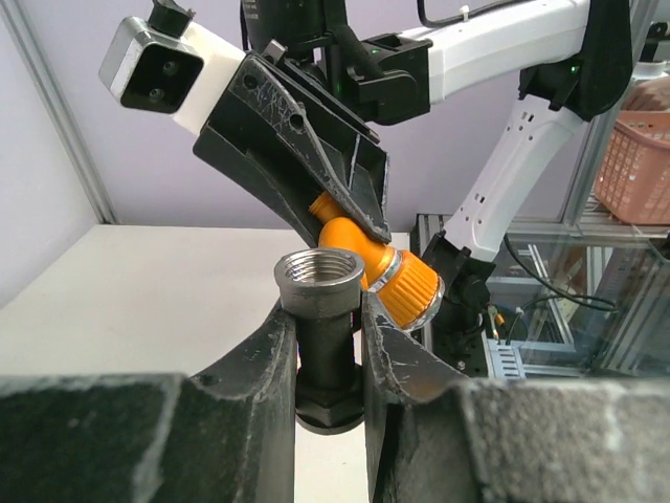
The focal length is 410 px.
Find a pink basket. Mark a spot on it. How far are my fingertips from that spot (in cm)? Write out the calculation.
Where the fingertips would meet: at (332, 303), depth ≈ 14.9 cm
Pink basket: at (632, 137), depth ≈ 71.5 cm
Ahead = object depth - fingertip depth = 71.5 - 14.9 = 56.6 cm
Right of the fingertips ≈ 52.5 cm
Down from the fingertips ≈ -22.1 cm
Distance = sqrt(ahead^2 + right^2 + down^2) = sqrt(56.6^2 + 52.5^2 + (-22.1)^2) = 80.3 cm
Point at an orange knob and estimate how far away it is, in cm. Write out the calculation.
Position in the image: (406, 288)
Edges: (317, 199), (432, 314)
Apparent span = sqrt((432 - 317)^2 + (314 - 199)^2) = 163 px
Real span ≈ 8.5 cm
Distance = focal length * real span / apparent span = 410 * 8.5 / 163 = 21.4 cm
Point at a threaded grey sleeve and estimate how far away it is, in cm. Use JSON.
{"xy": [319, 314], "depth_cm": 11.4}
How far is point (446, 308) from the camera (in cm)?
55.8
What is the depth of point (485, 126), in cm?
74.4
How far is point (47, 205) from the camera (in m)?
0.80
